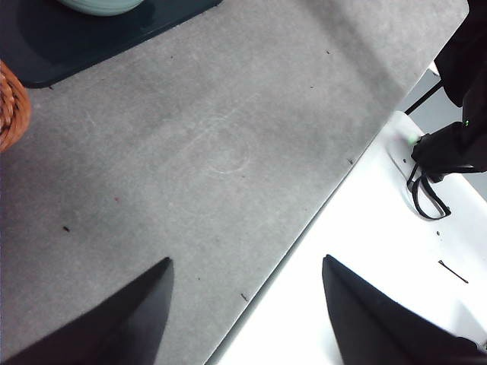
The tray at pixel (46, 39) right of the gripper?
No.
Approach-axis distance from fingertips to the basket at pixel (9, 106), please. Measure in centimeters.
Roughly 11.5 cm.
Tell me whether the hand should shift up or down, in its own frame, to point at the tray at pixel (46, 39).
To aim directly at the tray at pixel (46, 39), the end effector must shift, in its own frame, up.
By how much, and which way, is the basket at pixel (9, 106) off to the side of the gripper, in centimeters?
Roughly 15.1 cm to the left for the basket at pixel (9, 106).
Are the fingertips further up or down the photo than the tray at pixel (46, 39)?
In the photo, the fingertips appear further down.
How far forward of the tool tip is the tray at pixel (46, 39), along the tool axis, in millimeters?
I'd say 220 mm.
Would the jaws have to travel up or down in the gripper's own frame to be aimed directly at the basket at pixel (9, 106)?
To aim directly at the basket at pixel (9, 106), the end effector must shift, in its own frame, up.
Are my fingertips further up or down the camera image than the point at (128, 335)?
In the camera image, the fingertips appear further up.
